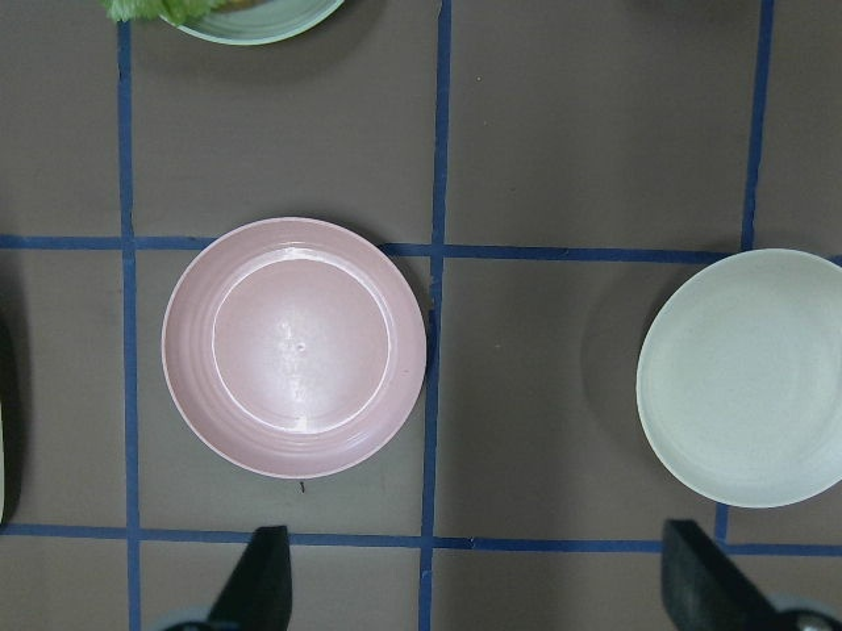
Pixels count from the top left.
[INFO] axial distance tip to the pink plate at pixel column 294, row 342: 33 cm
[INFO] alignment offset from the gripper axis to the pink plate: Left: 12 cm, up: 0 cm
